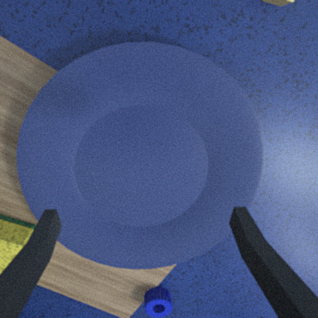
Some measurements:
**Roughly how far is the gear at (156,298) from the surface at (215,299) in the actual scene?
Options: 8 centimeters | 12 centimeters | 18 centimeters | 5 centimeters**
8 centimeters

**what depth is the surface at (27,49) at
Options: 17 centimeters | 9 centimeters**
17 centimeters

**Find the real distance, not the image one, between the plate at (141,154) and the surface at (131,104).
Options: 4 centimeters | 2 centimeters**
4 centimeters

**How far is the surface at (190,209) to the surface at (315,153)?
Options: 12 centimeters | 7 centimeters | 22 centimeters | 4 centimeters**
12 centimeters

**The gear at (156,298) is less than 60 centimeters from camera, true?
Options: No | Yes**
Yes

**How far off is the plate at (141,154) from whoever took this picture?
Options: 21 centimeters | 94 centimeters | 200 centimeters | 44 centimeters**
21 centimeters

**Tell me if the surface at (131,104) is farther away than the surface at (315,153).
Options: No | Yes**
No

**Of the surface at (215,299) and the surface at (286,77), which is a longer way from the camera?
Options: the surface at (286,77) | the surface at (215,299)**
the surface at (215,299)

